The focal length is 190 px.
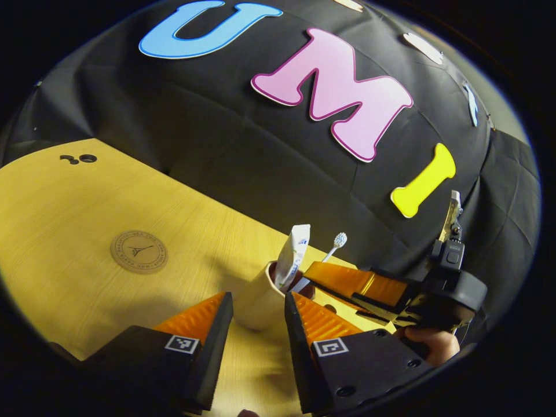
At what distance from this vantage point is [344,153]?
41.3 cm

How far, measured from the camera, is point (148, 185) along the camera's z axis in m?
0.357

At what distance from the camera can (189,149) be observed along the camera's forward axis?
39.3 centimetres

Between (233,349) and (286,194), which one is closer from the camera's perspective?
(233,349)

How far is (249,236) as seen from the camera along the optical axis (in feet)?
1.453

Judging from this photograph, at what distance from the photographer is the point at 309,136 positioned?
15.33 inches

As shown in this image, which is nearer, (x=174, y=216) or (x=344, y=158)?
(x=174, y=216)

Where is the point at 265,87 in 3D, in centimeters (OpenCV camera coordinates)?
(-2.0, -29.2, 31.3)

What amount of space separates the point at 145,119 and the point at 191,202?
284 mm

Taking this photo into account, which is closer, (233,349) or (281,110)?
(233,349)

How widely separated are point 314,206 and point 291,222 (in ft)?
0.288

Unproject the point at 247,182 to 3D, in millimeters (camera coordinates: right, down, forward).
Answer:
(-77, -75, 455)

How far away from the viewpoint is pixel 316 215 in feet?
1.704

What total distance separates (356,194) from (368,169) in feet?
0.286

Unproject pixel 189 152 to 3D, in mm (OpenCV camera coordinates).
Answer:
(-213, -159, 398)

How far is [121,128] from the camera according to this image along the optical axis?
327 millimetres

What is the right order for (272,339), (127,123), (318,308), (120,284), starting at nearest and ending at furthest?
1. (318,308)
2. (120,284)
3. (272,339)
4. (127,123)

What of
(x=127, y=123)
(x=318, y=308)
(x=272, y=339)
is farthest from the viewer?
(x=127, y=123)

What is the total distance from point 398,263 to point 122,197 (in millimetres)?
1008

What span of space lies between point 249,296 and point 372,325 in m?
0.406

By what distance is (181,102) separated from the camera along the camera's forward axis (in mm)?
318

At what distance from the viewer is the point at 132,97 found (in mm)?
279

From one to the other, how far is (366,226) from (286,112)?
17.54 inches
